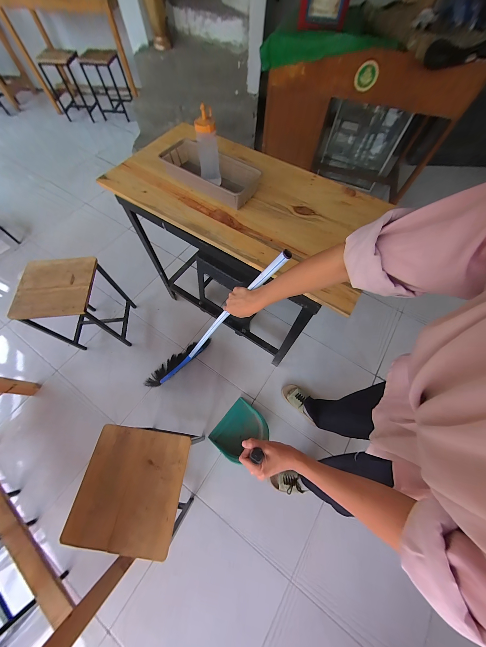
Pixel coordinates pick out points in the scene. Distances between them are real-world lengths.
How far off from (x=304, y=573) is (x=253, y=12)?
3583mm

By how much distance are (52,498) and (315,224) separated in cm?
158.9

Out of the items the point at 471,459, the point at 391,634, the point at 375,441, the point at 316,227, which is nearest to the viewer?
the point at 471,459

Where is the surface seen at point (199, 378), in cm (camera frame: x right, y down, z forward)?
(-23.5, 29.6, 113.7)

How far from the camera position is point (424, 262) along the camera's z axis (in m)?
0.241

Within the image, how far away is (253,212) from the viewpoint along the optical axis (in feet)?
2.321

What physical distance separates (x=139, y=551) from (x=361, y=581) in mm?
1016

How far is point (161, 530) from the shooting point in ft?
1.913

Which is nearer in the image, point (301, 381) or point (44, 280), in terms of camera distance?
point (44, 280)

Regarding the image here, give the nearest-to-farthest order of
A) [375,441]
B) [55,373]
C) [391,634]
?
[375,441] → [391,634] → [55,373]

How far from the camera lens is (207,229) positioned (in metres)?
0.667

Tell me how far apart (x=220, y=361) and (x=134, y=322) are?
544 millimetres

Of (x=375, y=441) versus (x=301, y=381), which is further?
(x=301, y=381)

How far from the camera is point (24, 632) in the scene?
36.13 inches

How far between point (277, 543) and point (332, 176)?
2.735 meters

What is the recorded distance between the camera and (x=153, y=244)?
1.509 m

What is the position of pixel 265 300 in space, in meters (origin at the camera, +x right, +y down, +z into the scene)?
(0.047, -0.047, 0.444)

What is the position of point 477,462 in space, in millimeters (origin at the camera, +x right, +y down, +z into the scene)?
(186, 110, 168)

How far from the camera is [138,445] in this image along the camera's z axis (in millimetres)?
663

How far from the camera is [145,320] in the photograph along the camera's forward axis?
1318mm

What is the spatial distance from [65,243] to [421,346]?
217.2 cm

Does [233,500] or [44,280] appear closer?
[44,280]

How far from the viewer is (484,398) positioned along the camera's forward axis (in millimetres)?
159
